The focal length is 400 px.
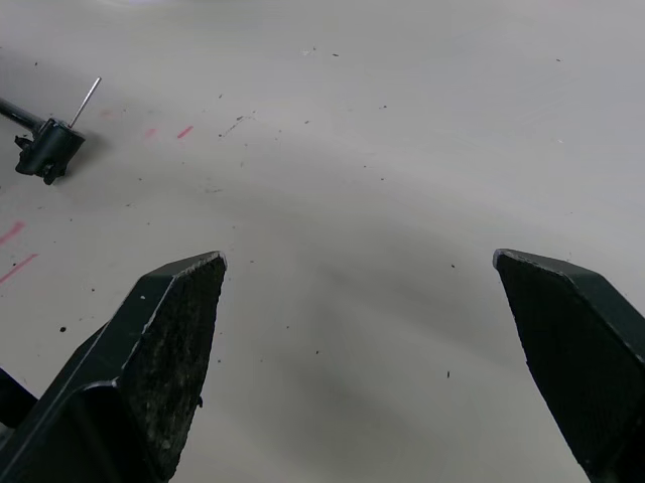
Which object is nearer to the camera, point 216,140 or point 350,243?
point 350,243

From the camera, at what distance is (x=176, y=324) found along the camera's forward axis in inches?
2.83

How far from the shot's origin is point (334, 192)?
7.63 inches

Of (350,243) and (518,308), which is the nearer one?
(518,308)

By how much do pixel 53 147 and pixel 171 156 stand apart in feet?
0.185

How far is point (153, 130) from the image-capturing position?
0.748 ft

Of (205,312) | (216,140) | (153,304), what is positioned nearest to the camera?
(153,304)

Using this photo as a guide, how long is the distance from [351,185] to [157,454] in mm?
151

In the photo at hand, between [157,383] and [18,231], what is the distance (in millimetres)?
181

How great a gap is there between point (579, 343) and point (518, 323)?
23 millimetres

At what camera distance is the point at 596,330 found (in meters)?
0.065

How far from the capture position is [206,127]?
0.228m

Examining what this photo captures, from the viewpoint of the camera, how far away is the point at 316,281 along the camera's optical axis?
0.163 m

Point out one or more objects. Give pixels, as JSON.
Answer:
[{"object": "needle", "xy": [86, 100]}]

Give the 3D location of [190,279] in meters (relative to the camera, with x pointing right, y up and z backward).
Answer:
(-0.027, -0.008, -0.080)

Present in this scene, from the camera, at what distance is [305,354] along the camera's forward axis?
0.140m

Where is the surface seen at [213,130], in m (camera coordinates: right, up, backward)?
(-0.065, 0.063, -0.227)

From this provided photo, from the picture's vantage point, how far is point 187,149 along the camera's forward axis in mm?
219
